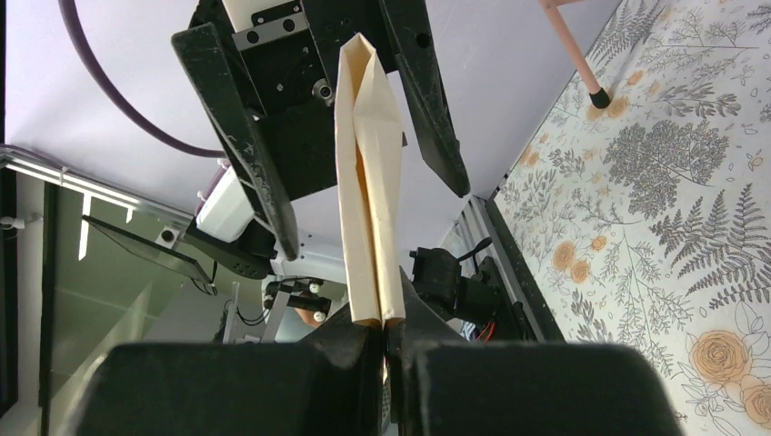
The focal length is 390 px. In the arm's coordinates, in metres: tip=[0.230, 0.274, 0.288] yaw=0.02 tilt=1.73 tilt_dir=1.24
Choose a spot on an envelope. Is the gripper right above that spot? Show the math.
Envelope: pixel (367, 120)
Spot straight below the gripper: right of the picture
Error right in the picture ≈ 0.052 m, ignoring height (the point only appears left of the landing spot because of the viewpoint)
Error up in the picture ≈ -0.009 m
Picture right, in the arm's axes = (cos(yaw), sin(yaw)) = (cos(0.02), sin(0.02)) = (1.000, 0.020)
Picture up, in the arm's axes = (-sin(yaw), cos(yaw)) = (-0.020, 1.000)
Move = error right × picture right + error up × picture up = 0.052 × (1.000, 0.020) + (-0.009) × (-0.020, 1.000) = (0.052, -0.008) m
New position = tip + move = (0.230, 0.274) + (0.052, -0.008) = (0.282, 0.266) m
Distance to move = √(0.052² + (-0.008)²) = 0.053 m
Lined up (within 0.02 m)? 0.053 ≥ 0.02, so no
